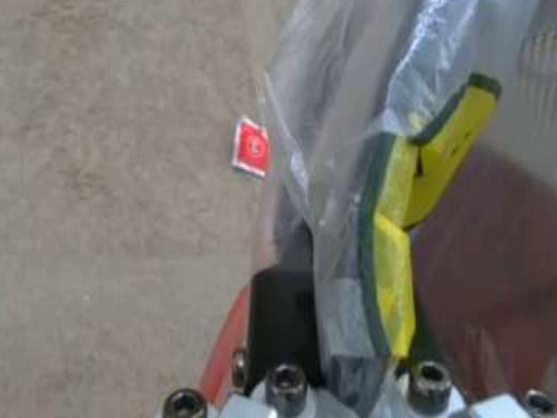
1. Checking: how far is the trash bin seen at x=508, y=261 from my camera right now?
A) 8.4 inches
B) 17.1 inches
A)
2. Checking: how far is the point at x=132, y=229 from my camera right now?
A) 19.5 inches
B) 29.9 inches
A)
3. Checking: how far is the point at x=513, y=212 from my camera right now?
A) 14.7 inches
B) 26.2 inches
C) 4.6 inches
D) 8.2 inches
D)
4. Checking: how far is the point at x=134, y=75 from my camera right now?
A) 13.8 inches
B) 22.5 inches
B)
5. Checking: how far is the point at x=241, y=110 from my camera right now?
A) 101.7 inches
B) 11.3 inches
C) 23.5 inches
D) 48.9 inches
C)
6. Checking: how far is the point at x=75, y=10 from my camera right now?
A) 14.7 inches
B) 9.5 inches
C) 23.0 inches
C)
